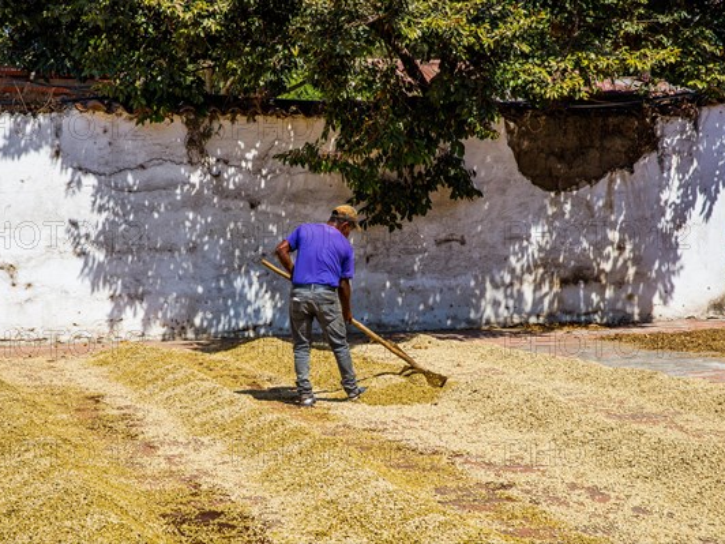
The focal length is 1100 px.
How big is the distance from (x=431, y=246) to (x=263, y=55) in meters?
3.63

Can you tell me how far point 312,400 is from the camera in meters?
8.62

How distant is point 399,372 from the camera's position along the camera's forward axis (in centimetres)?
998

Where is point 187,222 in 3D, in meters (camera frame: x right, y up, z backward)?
(-2.06, 0.58, -12.90)

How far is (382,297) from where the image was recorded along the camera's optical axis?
45.0 feet

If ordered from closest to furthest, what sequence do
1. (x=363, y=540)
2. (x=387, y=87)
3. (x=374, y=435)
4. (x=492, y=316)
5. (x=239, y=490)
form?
(x=363, y=540), (x=239, y=490), (x=374, y=435), (x=387, y=87), (x=492, y=316)

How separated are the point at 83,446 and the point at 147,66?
5.98 m

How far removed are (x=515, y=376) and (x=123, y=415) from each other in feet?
11.9

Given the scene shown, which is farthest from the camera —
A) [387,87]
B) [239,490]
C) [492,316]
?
[492,316]

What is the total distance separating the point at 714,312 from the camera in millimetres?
15051

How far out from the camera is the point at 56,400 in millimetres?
9061

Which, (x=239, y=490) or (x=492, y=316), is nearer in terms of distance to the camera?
(x=239, y=490)

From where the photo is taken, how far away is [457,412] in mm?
8475

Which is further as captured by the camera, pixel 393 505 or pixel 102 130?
pixel 102 130

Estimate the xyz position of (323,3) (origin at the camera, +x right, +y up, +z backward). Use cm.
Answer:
(-39, 268, -1094)

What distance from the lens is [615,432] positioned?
287 inches

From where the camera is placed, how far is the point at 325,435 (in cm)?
743

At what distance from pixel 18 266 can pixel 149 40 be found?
9.62 ft

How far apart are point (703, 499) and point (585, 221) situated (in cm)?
879

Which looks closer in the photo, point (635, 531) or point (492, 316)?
point (635, 531)

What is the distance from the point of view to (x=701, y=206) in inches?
583

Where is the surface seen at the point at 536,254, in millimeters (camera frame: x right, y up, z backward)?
(2265, 231, -14291)

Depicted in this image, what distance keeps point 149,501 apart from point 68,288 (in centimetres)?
718
